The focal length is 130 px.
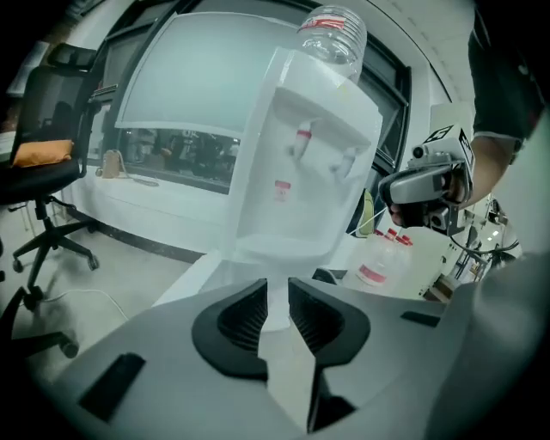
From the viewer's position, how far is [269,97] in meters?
0.16

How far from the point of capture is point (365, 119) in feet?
0.67

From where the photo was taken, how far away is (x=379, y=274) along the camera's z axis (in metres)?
0.63

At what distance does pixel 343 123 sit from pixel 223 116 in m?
0.85

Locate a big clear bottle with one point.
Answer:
[334, 33]

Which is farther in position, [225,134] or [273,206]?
[225,134]

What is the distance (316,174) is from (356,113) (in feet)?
0.52

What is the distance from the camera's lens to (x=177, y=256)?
26.48 inches

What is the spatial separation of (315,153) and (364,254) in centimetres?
81.9

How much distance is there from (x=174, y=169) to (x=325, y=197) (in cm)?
105.8

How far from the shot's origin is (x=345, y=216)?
0.986 feet

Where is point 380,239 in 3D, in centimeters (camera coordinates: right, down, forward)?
(64.7, 13.4, 66.5)

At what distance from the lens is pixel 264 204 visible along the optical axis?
0.853ft

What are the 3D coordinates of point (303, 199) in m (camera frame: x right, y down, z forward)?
(0.062, -0.039, 0.274)

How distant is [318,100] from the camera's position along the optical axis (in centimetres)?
17.5

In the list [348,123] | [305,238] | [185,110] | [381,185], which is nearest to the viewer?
[381,185]

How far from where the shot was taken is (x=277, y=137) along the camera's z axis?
0.20 meters

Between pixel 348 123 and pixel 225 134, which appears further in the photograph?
pixel 225 134
